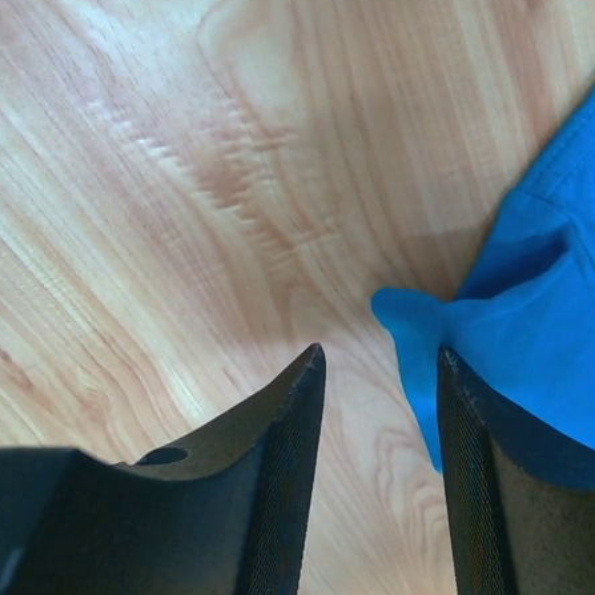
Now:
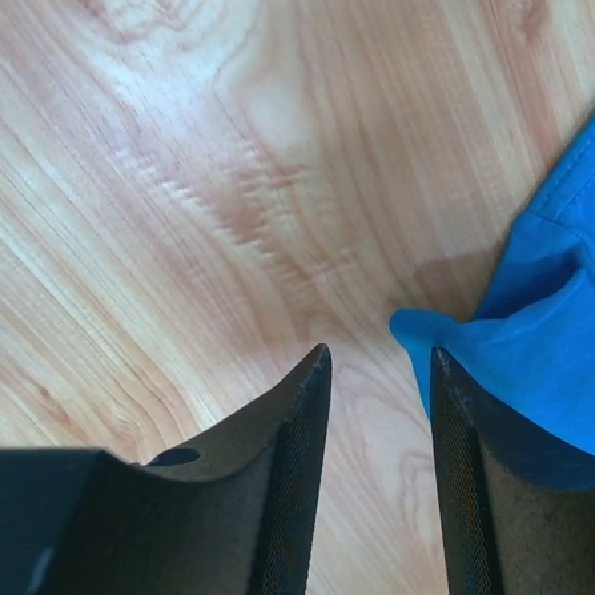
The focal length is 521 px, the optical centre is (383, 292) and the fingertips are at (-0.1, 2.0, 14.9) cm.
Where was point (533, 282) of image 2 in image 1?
[520, 262]
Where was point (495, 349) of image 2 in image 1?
[479, 329]
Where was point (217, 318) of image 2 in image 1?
[193, 285]
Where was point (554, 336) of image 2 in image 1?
[538, 317]
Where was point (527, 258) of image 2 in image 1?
[515, 237]
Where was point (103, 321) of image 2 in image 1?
[70, 283]
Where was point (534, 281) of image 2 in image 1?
[521, 261]
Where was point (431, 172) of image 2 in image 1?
[423, 143]
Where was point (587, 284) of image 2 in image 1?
[573, 266]
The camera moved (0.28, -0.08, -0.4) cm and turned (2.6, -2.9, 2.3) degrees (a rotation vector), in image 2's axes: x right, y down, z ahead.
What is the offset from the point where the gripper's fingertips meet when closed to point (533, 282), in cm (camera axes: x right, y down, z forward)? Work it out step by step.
In image 1: (520, 262)
Lens distortion: small
With the camera's turn undone = (520, 262) rotated by (-2.6, 2.9, -2.3) degrees = (547, 279)
Shift in x = 547 - 533 = 14 px
Pixels from centre = 547 - 383 = 164 px
Depth = (focal length * move right - pixels from centre * move ahead) / shift = (521 * 0.28 - 164 * (-0.4)) / 14 = (145.88 - (-65.6)) / 14 = 211.48 / 14 = 15.1 cm
Right of the camera = (x - centre x) * depth / focal length = (533 - 383) * 15.1 / 521 = 4.3 cm
Down from the camera = (y - centre y) * depth / focal length = (282 - 292) * 15.1 / 521 = -0.3 cm
Offset = (right, down, depth) - fingertips = (4.3, -0.3, 15.1) - (-0.1, 2.0, 14.9) = (4.4, -2.3, 0.2) cm
If I closed now, would that point be between the fingertips? no
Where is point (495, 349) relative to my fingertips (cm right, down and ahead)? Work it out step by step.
In image 1: (479, 329)
Lens distortion: small
With the camera's turn undone = (479, 329) rotated by (-2.6, 2.9, -2.3) degrees = (509, 349)
Shift in x = 509 - 495 = 14 px
Pixels from centre = 509 - 383 = 126 px
Depth = (focal length * move right - pixels from centre * move ahead) / shift = (521 * 0.28 - 126 * (-0.4)) / 14 = (145.88 - (-50.4)) / 14 = 196.28 / 14 = 14.0 cm
Right of the camera = (x - centre x) * depth / focal length = (495 - 383) * 14.0 / 521 = 3.0 cm
Down from the camera = (y - centre y) * depth / focal length = (349 - 292) * 14.0 / 521 = 1.5 cm
Offset = (right, down, depth) - fingertips = (3.0, 1.5, 14.0) - (-0.1, 2.0, 14.9) = (3.1, -0.5, -0.9) cm
If I closed now, would that point be between the fingertips? maybe
